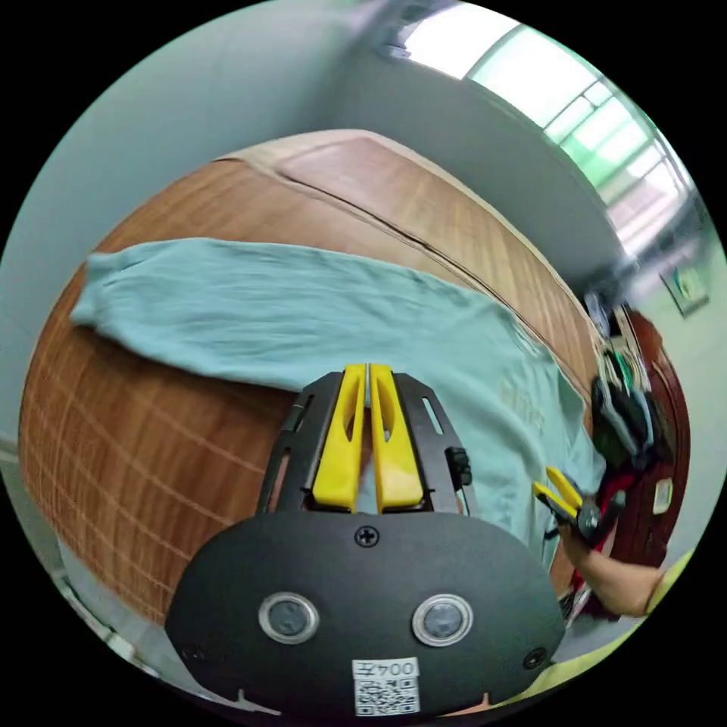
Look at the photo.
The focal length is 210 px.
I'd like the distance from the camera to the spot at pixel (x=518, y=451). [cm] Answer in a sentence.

From the viewpoint of this photo, the spot at pixel (x=518, y=451) is 31.5 cm away.

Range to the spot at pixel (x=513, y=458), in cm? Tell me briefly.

The spot at pixel (x=513, y=458) sits 30.6 cm from the camera.

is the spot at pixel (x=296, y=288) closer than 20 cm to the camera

no

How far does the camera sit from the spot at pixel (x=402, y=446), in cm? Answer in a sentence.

The distance between the lens and the spot at pixel (x=402, y=446) is 7.7 cm.

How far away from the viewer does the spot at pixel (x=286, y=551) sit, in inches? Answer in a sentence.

In this image, the depth of the spot at pixel (x=286, y=551) is roughly 1.6 in.

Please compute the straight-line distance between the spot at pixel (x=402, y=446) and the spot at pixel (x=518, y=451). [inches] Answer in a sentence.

The actual distance between the spot at pixel (x=402, y=446) and the spot at pixel (x=518, y=451) is close to 14.8 in.

